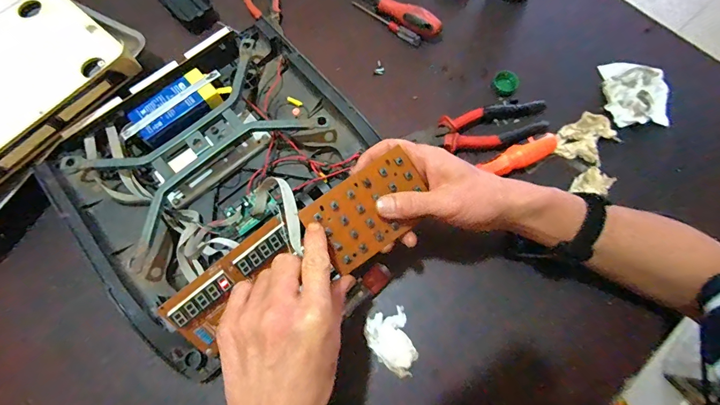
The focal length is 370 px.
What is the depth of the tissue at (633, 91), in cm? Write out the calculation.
Opposite edges: (602, 91), (669, 91)
True span ≈ 8.9 cm
Span in pixels = 669 - 602 = 67 px
Depth = focal length × true span / span in pixels = 370 × 8.9 / 67 = 49.1 cm
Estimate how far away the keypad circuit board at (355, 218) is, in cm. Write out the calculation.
Opposite edges: (302, 224), (405, 153)
True span ≈ 11.3 cm
Span in pixels = √((405 - 302)² + (224 - 153)²) = 125 px
Depth = focal length × true span / span in pixels = 370 × 11.3 / 125 = 33.4 cm
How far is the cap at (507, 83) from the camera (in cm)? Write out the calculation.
Opposite edges: (491, 83), (519, 83)
True span ≈ 3.9 cm
Span in pixels = 519 - 491 = 28 px
Depth = focal length × true span / span in pixels = 370 × 3.9 / 28 = 51.5 cm
